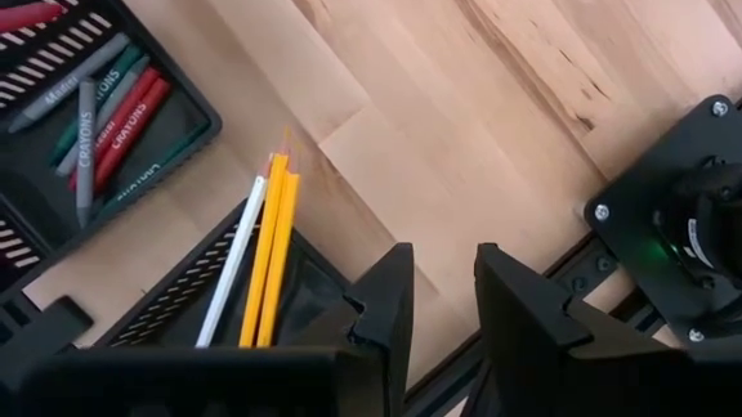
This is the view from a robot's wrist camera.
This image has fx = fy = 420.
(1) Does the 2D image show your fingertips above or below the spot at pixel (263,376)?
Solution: Above
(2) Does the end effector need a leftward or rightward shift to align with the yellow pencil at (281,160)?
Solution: left
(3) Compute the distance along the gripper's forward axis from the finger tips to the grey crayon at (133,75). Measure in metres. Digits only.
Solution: 0.166
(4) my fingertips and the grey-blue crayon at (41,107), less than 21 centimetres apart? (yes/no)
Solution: No
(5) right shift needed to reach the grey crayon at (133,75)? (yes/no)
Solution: No
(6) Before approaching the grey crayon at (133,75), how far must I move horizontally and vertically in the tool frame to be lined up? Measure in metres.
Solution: 0.180 to the left; 0.031 up
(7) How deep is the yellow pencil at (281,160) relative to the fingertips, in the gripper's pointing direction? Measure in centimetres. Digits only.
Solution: 9.5
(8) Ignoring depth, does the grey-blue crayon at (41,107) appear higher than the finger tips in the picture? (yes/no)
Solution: Yes
